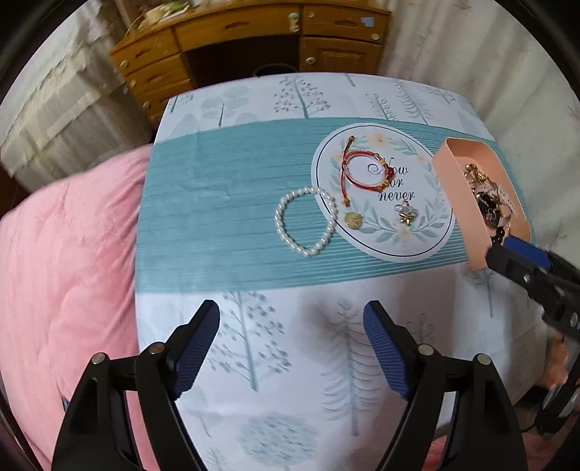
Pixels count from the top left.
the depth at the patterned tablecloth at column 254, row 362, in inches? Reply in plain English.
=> Along the camera's viewing axis, the patterned tablecloth at column 254, row 362 is 7.9 in out.
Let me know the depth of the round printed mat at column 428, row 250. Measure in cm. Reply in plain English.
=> Seen from the camera, the round printed mat at column 428, row 250 lies at a depth of 22.6 cm.
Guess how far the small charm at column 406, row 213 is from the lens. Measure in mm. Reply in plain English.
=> The range from the camera to the small charm at column 406, row 213 is 239 mm.
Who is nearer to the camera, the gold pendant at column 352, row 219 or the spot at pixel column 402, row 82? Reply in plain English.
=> In the depth comparison of the gold pendant at column 352, row 219 and the spot at pixel column 402, row 82, the closer one is the gold pendant at column 352, row 219.
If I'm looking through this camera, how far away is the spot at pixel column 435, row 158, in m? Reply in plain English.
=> Along the camera's viewing axis, the spot at pixel column 435, row 158 is 0.247 m out.
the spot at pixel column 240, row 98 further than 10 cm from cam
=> Yes
